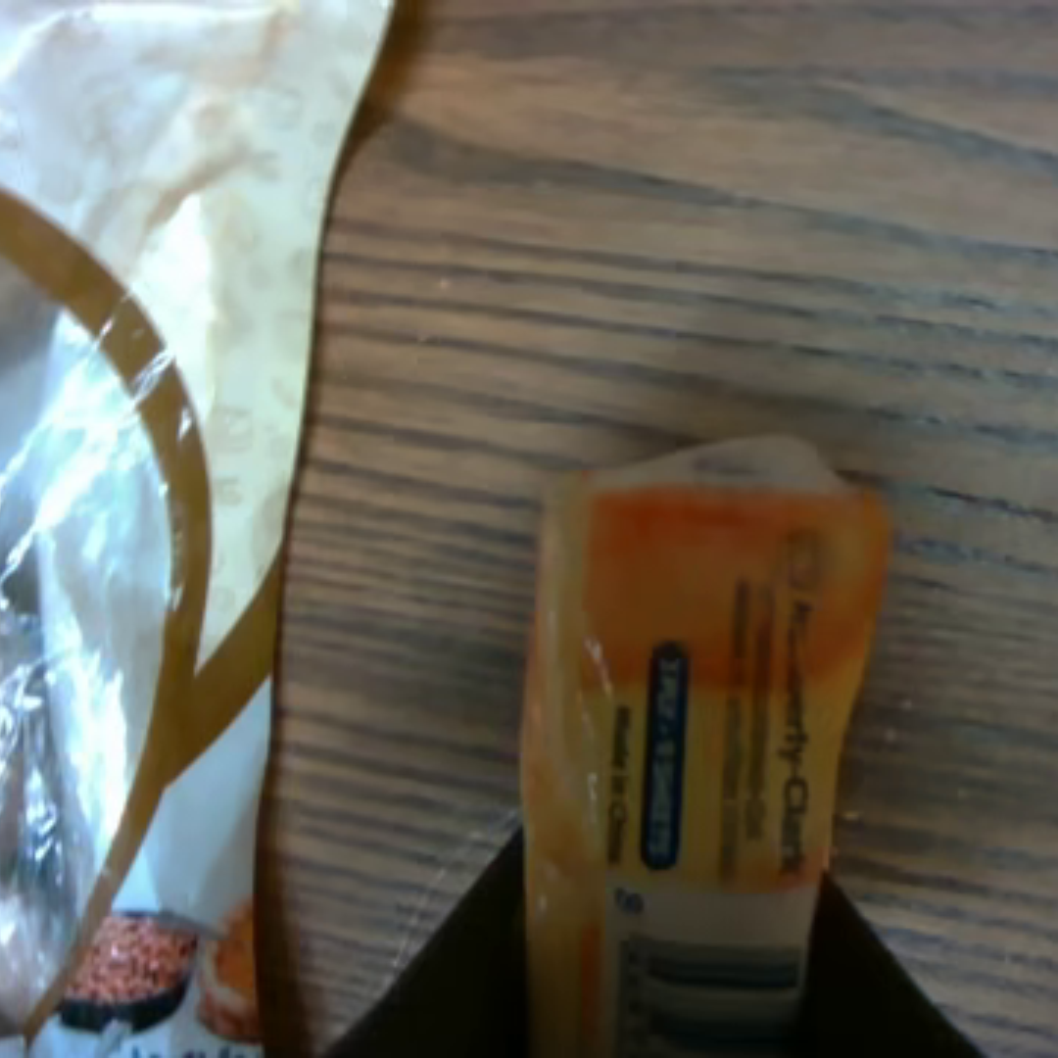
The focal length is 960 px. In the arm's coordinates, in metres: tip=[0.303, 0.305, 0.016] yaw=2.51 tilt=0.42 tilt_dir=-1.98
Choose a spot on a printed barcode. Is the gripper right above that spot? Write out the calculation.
Printed barcode: pixel (706, 994)
Going straight down, the gripper lands at: (665, 875)
Gap right in the picture: about 0.005 m
Gap up in the picture: about 0.003 m
Picture right, in the arm's axes = (cos(yaw), sin(yaw)) = (cos(2.51), sin(2.51)) = (-0.807, 0.590)
Picture up, in the arm's axes = (-sin(yaw), cos(yaw)) = (-0.590, -0.807)
Move = gap right * picture right + gap up * picture up = 0.005 * (-0.807, 0.590) + 0.003 * (-0.590, -0.807) = (-0.006, 0.001) m
New position = tip + move = (0.303, 0.305) + (-0.006, 0.001) = (0.297, 0.306) m
Distance to move = sqrt((-0.006)^2 + 0.001^2) = 0.006 m
Lined up (within 0.02 m)? 0.006 < 0.02, so yes
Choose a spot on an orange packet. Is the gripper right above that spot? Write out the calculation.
Orange packet: pixel (712, 548)
Going straight down, the gripper lands at: (665, 875)
Gap right in the picture: about 0.006 m
Gap up in the picture: about 0.034 m
Picture right, in the arm's axes = (cos(yaw), sin(yaw)) = (cos(2.51), sin(2.51)) = (-0.807, 0.590)
Picture up, in the arm's axes = (-sin(yaw), cos(yaw)) = (-0.590, -0.807)
Move = gap right * picture right + gap up * picture up = 0.006 * (-0.807, 0.590) + 0.034 * (-0.590, -0.807) = (-0.025, -0.024) m
New position = tip + move = (0.303, 0.305) + (-0.025, -0.024) = (0.278, 0.281) m
Distance to move = sqrt((-0.025)^2 + (-0.024)^2) = 0.035 m
Lined up (within 0.02 m)? 0.035 >= 0.02, so no
